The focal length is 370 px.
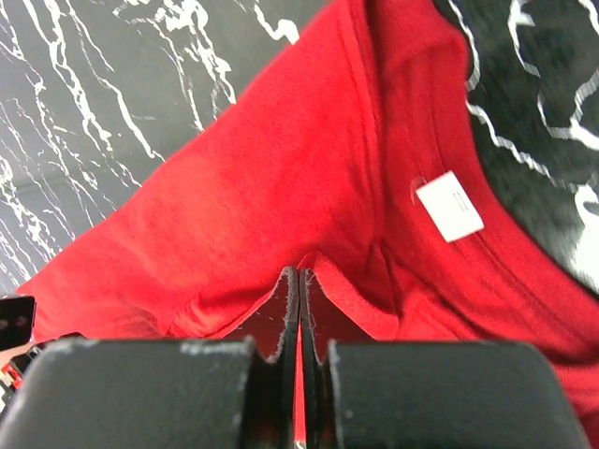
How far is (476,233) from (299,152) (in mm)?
93

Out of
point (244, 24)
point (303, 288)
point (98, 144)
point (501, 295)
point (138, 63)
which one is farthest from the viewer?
point (98, 144)

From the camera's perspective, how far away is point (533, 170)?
151 mm

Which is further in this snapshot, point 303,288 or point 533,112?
point 533,112

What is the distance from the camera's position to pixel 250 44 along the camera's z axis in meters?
0.194

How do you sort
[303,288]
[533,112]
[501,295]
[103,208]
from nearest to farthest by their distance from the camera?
[303,288]
[533,112]
[501,295]
[103,208]

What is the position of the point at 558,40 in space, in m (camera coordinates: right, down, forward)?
(0.093, -0.069, 0.132)

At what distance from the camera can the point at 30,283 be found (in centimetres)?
46.6

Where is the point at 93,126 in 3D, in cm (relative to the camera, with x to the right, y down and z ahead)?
(-16.7, -8.1, 28.9)

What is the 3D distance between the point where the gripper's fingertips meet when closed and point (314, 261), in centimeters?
5.8

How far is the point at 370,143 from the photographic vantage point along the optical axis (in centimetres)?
17.1

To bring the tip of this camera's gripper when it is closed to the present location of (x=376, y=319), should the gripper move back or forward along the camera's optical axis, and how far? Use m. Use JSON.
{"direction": "forward", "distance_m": 0.042}

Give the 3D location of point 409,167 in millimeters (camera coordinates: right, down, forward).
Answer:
(49, -28, 170)

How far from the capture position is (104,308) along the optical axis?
0.379 m

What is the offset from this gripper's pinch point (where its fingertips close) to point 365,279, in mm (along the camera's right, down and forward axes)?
(35, 8, 49)

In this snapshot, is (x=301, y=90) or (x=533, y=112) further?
(x=301, y=90)

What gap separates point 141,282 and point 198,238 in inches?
3.99

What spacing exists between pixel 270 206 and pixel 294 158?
0.112 ft

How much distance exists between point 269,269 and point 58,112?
0.234 m

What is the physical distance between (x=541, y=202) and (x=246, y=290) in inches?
6.92

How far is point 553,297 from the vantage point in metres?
0.160

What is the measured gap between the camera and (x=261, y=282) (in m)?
0.240

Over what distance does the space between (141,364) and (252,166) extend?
176mm

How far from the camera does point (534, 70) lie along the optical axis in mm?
139

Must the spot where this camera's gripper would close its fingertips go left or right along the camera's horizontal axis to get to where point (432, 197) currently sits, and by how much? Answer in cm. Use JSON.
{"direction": "right", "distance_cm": 6.0}

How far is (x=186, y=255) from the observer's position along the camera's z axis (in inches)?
10.17
